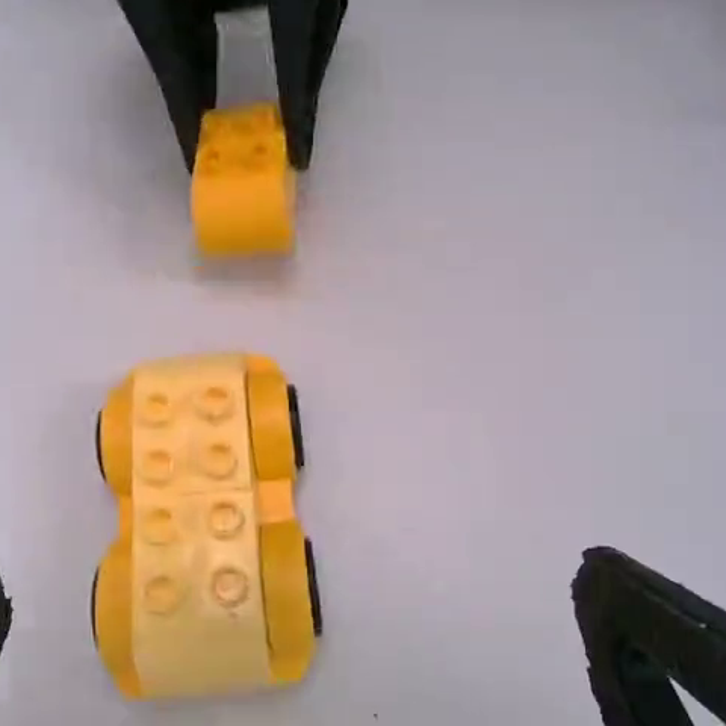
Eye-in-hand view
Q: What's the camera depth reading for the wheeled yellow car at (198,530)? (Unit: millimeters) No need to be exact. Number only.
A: 150
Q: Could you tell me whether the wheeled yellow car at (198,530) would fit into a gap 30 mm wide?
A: No.
